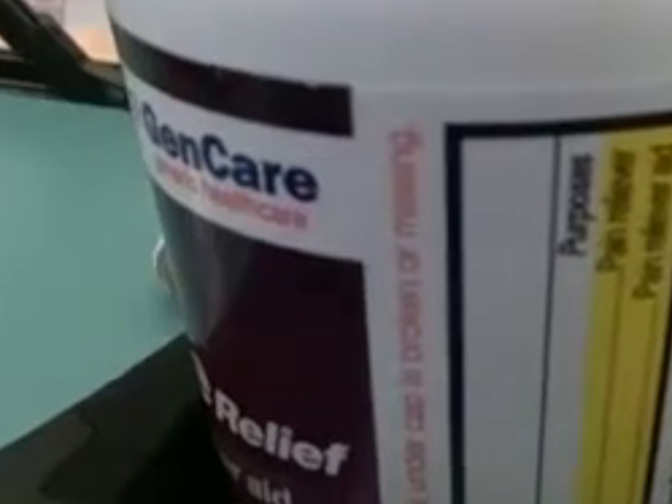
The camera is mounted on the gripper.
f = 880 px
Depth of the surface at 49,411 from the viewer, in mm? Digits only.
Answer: 342
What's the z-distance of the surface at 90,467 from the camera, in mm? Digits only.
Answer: 66
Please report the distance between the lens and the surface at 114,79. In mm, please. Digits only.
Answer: 551
